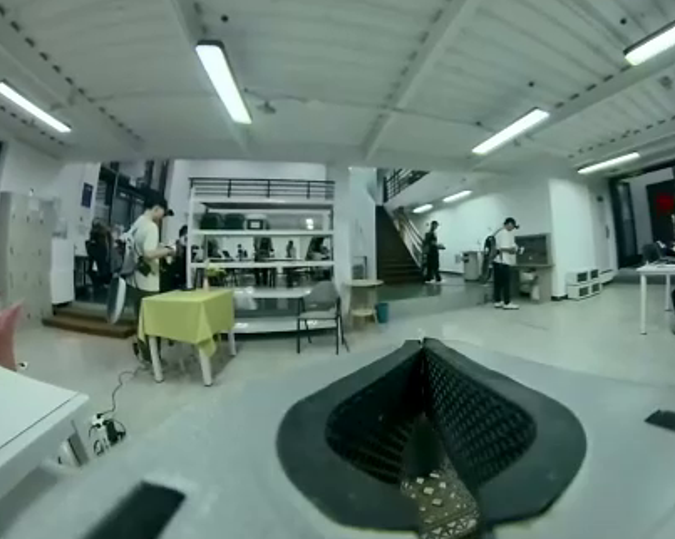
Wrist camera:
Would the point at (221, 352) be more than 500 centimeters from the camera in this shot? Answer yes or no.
no
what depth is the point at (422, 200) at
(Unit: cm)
533.9 centimeters
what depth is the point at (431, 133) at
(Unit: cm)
312.6 centimeters
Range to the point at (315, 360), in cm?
277.4 centimeters
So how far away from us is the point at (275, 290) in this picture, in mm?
3783 millimeters
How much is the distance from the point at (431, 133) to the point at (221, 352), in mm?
3970 millimeters
